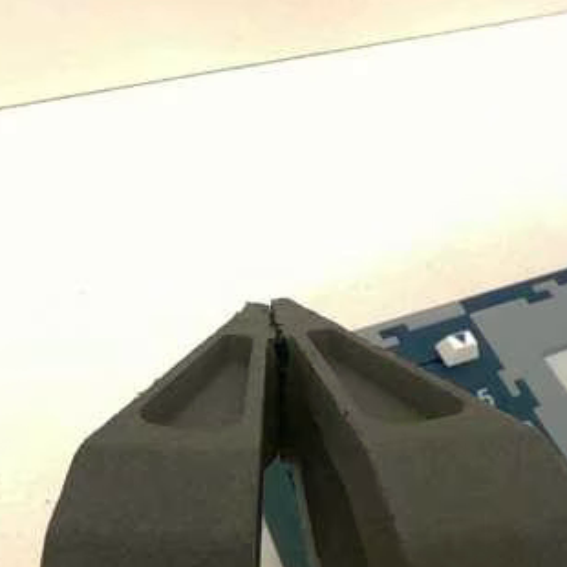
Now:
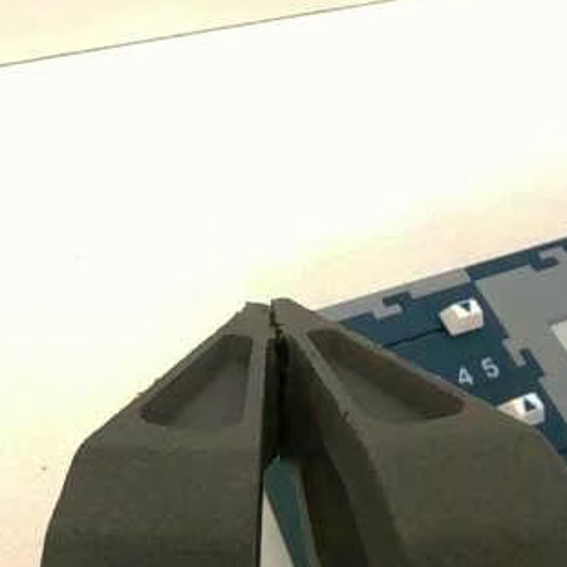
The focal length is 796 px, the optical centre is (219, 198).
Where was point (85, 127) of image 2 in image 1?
[88, 165]
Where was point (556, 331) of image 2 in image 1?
[550, 362]
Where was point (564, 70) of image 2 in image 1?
[556, 108]
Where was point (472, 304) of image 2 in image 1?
[467, 336]
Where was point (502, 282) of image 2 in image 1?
[496, 314]
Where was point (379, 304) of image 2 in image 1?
[377, 336]
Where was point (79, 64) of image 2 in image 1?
[83, 104]
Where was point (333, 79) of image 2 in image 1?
[331, 118]
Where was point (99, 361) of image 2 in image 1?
[102, 394]
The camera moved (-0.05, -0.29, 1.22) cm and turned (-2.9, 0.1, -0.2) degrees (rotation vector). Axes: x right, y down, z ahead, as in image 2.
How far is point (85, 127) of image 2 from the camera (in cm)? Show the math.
Same point in image 1: (88, 165)
Lens distortion: small
Corrected for the turn = (88, 165) rotated by (2.9, -0.1, 0.2) degrees = (86, 124)
Disparity in y = 124 - 127 = -3 px, too small to triangulate
Estimated depth: about 61.8 cm
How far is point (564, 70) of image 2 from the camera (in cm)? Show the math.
Same point in image 1: (556, 108)
Lens distortion: small
Corrected for the turn = (556, 108) rotated by (2.9, -0.1, 0.2) degrees = (557, 68)
Disparity in x = 557 - 564 = -7 px, too small to triangulate
Estimated depth: about 68.5 cm
